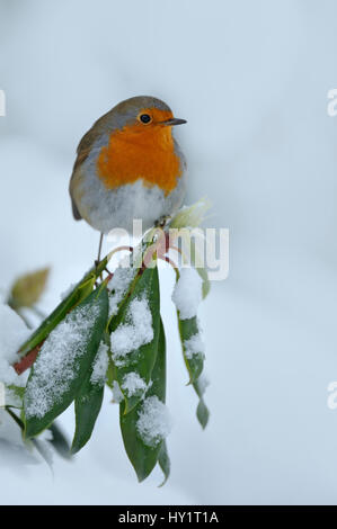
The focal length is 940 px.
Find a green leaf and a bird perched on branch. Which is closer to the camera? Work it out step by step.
Green leaf: at (131, 419), depth ≈ 47.6 cm
Bird perched on branch: at (129, 167), depth ≈ 61.2 cm
Compare the depths: 47.6 < 61.2
Closer to the camera: green leaf
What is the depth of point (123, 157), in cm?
61.5
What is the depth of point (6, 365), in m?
0.504
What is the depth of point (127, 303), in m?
0.473
